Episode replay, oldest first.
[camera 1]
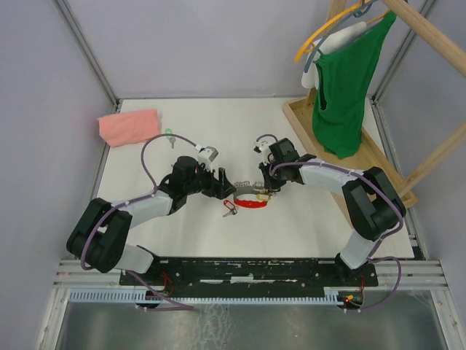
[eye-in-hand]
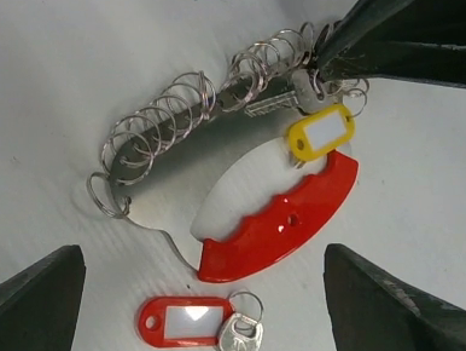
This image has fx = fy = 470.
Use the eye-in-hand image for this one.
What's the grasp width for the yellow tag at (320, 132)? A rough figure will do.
2 cm

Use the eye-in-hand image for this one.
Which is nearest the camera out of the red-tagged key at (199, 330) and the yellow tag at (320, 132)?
the red-tagged key

